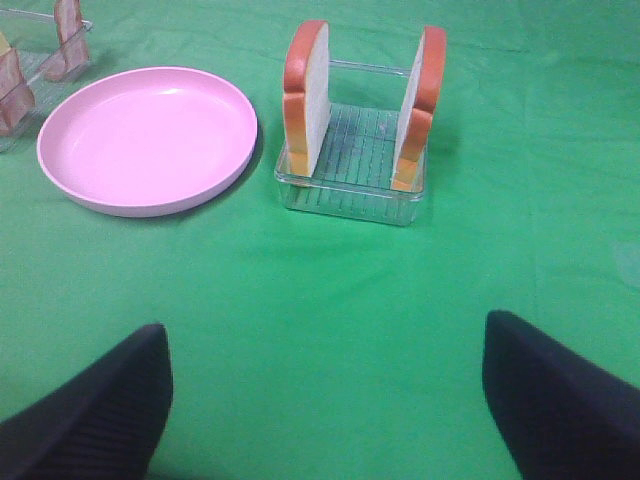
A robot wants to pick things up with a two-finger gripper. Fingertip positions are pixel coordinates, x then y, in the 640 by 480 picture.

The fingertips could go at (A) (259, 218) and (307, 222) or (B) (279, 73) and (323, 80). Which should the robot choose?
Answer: B

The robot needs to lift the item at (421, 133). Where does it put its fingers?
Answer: [[276, 74], [325, 80]]

